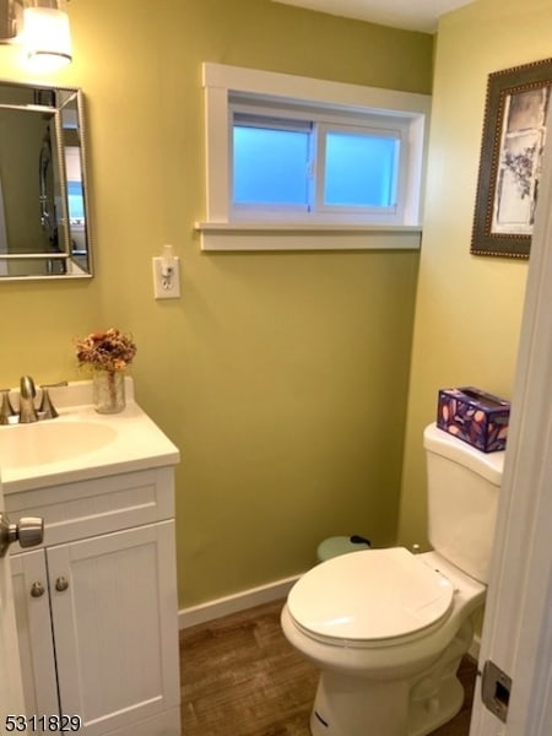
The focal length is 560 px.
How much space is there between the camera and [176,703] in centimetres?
157

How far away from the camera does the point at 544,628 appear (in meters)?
0.55

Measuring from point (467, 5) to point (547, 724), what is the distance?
1.98 m

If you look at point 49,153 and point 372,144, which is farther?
point 372,144

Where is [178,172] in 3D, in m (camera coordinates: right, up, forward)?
(-0.30, 0.61, 1.72)

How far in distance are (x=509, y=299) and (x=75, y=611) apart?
5.02 feet

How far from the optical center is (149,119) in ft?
5.41

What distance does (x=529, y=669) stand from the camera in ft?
1.87

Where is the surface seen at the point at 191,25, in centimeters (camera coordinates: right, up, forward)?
(-25, 102, 164)

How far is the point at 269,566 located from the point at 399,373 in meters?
0.94

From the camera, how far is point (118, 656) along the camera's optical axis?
1.45 m

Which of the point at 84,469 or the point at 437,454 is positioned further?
the point at 437,454

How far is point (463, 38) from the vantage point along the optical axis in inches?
72.0

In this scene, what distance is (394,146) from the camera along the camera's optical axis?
215 centimetres

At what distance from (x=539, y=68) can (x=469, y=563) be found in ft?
4.75

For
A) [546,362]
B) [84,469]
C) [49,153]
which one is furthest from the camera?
[49,153]

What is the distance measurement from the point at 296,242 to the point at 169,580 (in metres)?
1.16

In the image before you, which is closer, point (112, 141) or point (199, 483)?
point (112, 141)

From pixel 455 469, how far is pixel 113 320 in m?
1.14

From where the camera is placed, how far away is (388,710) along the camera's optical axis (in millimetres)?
1555

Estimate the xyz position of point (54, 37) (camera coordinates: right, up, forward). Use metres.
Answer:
(-0.54, 0.81, 1.36)

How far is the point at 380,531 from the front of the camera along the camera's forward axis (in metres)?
2.43

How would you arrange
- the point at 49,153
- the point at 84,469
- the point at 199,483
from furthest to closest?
the point at 199,483 > the point at 49,153 > the point at 84,469
